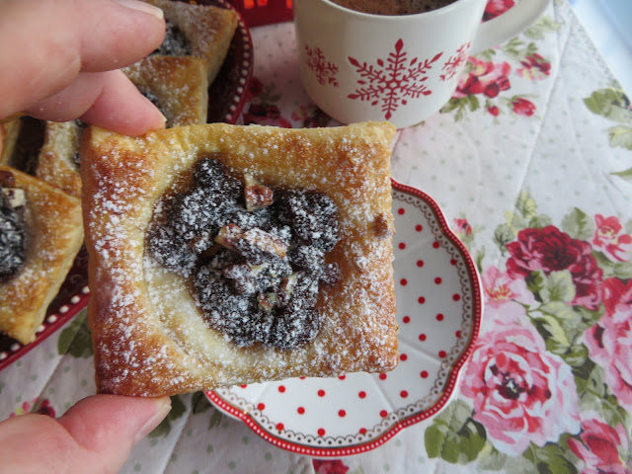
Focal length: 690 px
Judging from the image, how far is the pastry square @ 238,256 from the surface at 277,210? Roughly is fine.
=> Estimated: 19 mm.
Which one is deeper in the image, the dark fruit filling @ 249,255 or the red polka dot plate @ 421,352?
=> The red polka dot plate is more distant.
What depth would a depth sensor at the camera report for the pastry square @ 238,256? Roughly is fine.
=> Approximately 198 mm.
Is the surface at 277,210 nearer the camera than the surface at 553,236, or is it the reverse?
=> The closer one is the surface at 277,210.
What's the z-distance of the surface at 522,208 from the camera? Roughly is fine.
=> Around 288 mm.
